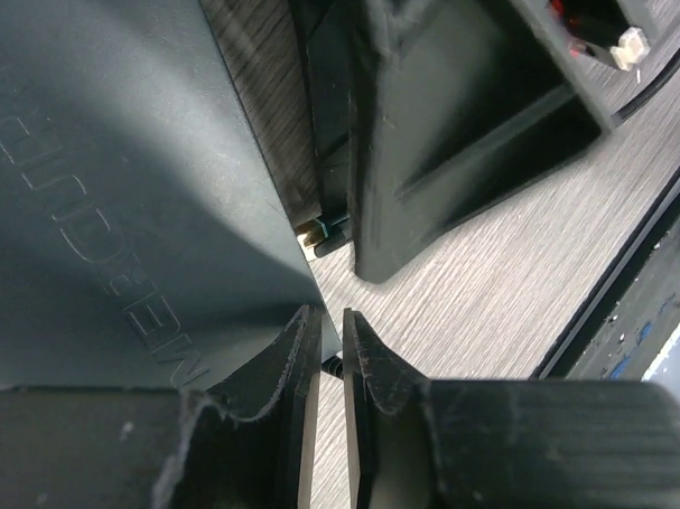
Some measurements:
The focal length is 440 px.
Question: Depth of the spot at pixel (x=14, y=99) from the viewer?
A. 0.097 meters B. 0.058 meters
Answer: A.

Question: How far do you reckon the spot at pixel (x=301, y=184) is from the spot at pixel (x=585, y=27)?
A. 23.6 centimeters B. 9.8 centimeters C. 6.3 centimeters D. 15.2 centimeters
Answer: B.

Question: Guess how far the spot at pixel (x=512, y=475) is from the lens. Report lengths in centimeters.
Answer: 3.0 centimeters

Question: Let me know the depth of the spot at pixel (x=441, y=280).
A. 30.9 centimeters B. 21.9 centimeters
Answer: B.

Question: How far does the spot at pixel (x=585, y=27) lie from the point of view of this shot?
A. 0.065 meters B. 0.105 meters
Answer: B.

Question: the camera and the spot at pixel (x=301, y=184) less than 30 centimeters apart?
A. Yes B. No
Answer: A.

